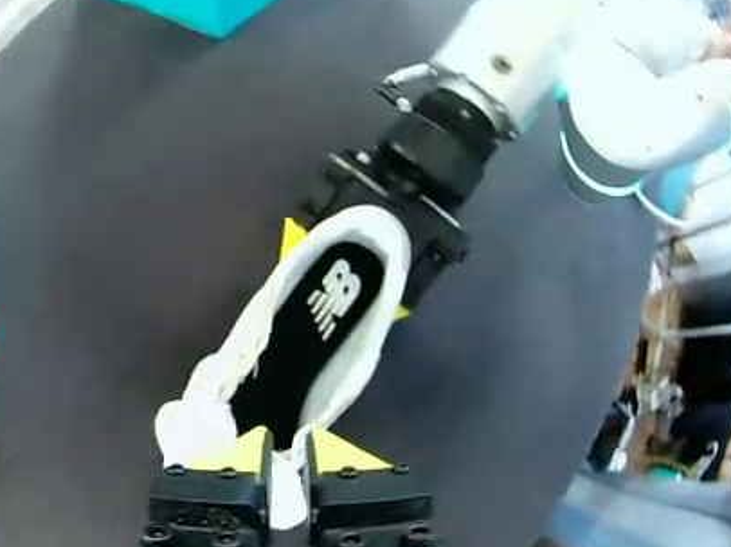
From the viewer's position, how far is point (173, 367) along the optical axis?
291 mm

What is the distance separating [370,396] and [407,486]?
10.14 inches

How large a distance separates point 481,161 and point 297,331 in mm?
192

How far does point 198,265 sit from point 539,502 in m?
0.452

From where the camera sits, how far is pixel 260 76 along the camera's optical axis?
0.362m

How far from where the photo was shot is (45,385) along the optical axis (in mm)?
252

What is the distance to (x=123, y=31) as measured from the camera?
33.6 centimetres

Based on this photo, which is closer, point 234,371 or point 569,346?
point 234,371

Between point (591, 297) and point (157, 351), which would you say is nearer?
point (157, 351)

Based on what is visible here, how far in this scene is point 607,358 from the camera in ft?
1.335

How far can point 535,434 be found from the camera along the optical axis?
1.196 feet

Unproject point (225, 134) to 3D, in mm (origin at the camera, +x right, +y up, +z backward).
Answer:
(-133, 140, -341)

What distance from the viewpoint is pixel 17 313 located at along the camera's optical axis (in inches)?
10.02

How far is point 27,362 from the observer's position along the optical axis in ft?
0.821

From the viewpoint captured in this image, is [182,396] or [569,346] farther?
[569,346]

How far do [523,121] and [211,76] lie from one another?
0.314 m

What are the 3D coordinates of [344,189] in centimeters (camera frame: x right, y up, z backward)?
(-1.5, 6.7, -30.1)

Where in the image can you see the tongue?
(197,429)
